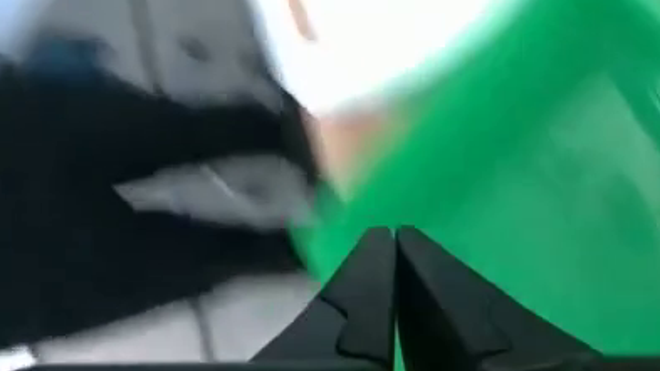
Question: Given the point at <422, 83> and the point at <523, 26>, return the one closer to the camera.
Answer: The point at <523, 26>.

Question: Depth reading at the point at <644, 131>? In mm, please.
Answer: Roughly 208 mm.

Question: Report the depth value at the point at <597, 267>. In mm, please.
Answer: Roughly 222 mm.

